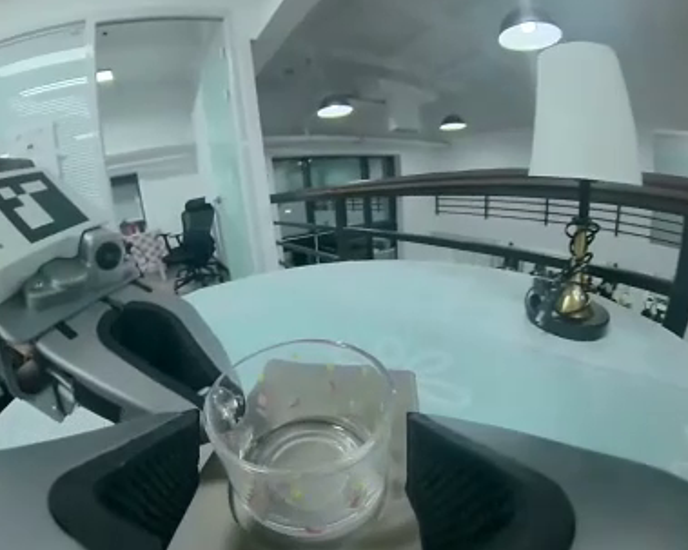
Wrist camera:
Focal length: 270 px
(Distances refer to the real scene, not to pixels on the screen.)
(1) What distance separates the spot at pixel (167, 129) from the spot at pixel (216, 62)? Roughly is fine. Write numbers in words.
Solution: two hundred thirty-five centimetres
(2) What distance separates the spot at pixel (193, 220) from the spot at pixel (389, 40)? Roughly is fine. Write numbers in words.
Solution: three hundred sixty-four centimetres
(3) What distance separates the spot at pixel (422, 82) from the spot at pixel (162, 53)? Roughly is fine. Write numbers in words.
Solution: four hundred two centimetres
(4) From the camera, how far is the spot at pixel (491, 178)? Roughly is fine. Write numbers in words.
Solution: seventy-two centimetres
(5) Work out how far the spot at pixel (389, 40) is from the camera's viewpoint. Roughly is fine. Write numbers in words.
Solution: three hundred twenty-three centimetres
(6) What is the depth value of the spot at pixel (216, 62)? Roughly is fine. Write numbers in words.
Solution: one hundred sixty-seven centimetres
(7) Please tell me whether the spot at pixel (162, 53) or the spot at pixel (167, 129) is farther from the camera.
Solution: the spot at pixel (167, 129)
